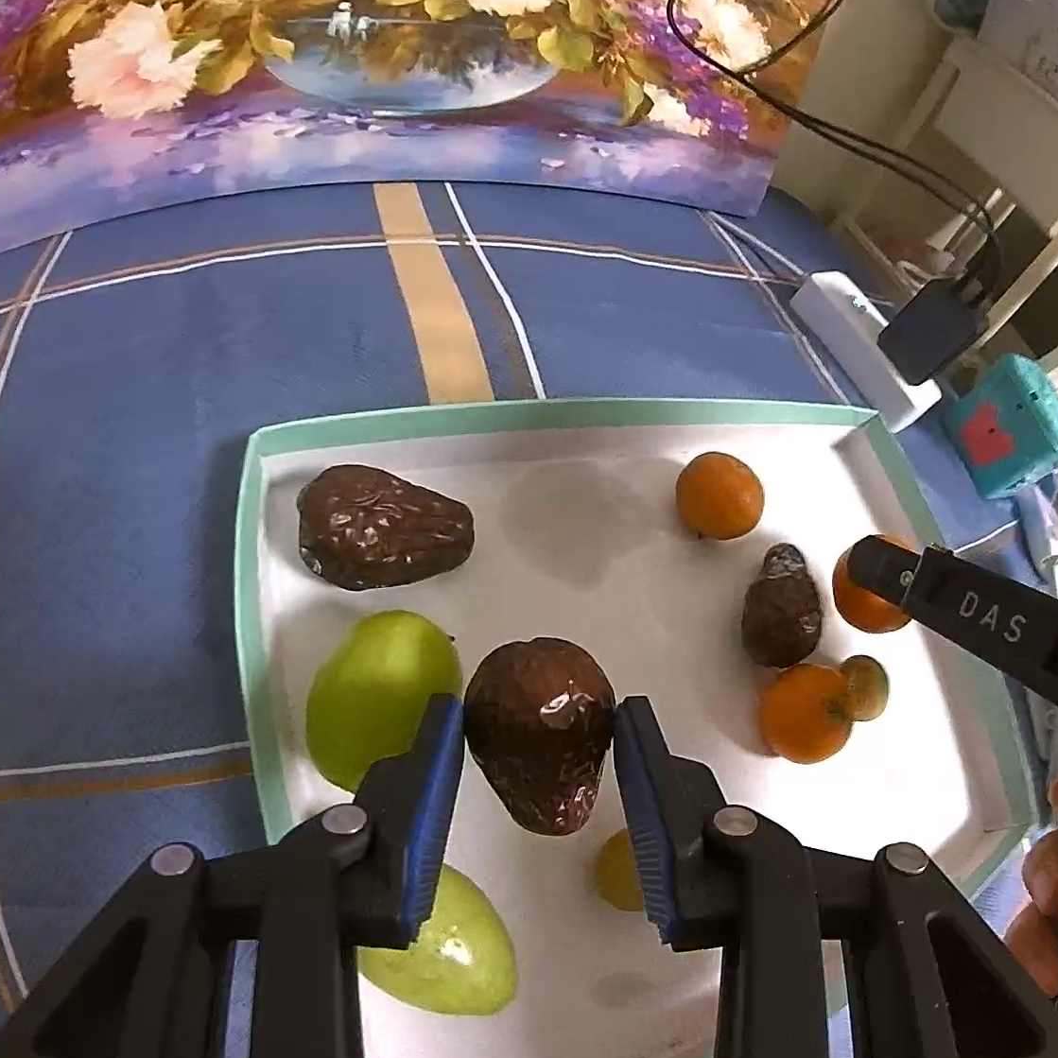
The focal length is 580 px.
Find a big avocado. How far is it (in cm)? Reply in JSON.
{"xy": [385, 528], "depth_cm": 16.2}
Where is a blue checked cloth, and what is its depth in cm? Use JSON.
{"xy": [49, 478], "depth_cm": 16.1}
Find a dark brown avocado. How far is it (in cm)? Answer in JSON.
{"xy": [540, 749], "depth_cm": 10.8}
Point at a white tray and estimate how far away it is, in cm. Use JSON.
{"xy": [540, 416], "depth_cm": 20.1}
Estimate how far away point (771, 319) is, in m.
0.321
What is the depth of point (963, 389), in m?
0.378
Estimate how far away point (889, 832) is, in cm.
18.7
